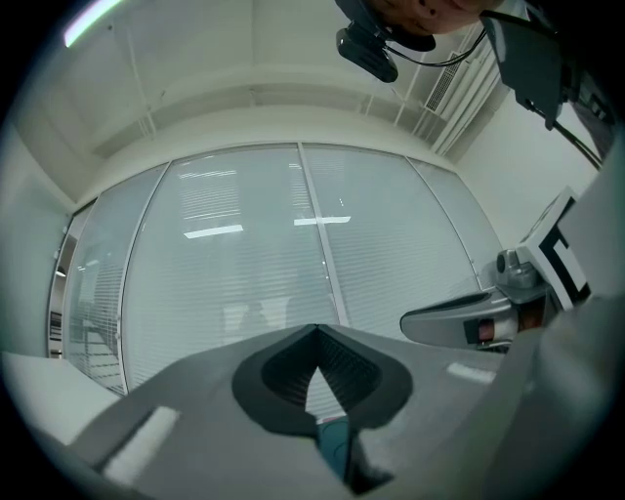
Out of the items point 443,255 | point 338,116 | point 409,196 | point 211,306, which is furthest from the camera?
point 338,116

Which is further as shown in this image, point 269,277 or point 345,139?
point 345,139

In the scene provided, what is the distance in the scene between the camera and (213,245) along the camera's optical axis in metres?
0.571

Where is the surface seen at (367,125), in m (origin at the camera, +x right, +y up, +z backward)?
(0.641, 1.499, -1.400)

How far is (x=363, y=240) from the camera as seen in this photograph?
0.689m

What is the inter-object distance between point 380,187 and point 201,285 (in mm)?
1116

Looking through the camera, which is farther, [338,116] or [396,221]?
[338,116]

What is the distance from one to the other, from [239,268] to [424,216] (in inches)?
44.19

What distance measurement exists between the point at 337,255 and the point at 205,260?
56.8cm

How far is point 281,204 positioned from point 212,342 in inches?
26.28

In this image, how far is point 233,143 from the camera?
892mm

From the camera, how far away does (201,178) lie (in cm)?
73.0

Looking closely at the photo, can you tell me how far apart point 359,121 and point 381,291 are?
1961 mm

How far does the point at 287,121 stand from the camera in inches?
45.51

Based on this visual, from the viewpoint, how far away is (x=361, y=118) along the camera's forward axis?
58.87 inches

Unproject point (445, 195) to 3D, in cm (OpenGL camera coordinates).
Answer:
(120.7, 49.8, -104.0)

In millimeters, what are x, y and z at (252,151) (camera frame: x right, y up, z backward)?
(-441, 700, -890)

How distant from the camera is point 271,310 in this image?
50.4 centimetres

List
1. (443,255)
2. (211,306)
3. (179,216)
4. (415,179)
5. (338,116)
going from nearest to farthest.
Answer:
1. (211,306)
2. (179,216)
3. (443,255)
4. (415,179)
5. (338,116)

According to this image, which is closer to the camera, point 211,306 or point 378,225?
point 211,306

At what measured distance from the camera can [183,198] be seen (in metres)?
0.650

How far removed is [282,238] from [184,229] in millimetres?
504

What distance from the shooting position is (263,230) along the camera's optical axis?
63.6 centimetres
